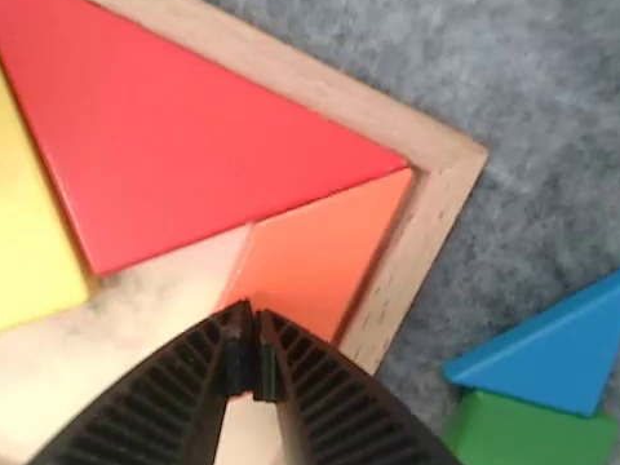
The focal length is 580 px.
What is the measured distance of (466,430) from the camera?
13.5cm

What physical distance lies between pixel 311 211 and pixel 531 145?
51 mm

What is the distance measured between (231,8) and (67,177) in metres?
0.048

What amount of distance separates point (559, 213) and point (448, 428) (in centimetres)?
5.5

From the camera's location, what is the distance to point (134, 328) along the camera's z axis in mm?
128

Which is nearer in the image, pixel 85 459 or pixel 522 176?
pixel 85 459

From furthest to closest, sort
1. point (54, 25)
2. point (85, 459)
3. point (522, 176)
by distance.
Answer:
1. point (522, 176)
2. point (54, 25)
3. point (85, 459)

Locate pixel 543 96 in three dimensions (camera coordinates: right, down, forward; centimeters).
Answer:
(5.0, -2.9, 12.8)

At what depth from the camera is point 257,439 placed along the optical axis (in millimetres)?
135

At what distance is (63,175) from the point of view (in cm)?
11.3

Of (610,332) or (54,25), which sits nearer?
(54,25)

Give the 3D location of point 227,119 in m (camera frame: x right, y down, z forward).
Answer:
(-0.016, -0.022, 0.113)

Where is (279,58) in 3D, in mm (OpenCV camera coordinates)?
(-6, -34, 113)

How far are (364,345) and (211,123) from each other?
2.20 inches

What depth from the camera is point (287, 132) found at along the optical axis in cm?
11.4

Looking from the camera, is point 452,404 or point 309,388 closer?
point 309,388

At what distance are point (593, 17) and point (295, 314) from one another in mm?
88

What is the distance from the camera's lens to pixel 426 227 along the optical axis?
0.399ft

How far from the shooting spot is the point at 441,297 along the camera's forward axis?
0.443 feet

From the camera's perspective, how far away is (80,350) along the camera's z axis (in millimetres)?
128

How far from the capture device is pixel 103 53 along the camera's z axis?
109 millimetres

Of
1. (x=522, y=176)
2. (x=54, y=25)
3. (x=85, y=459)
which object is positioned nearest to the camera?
(x=85, y=459)
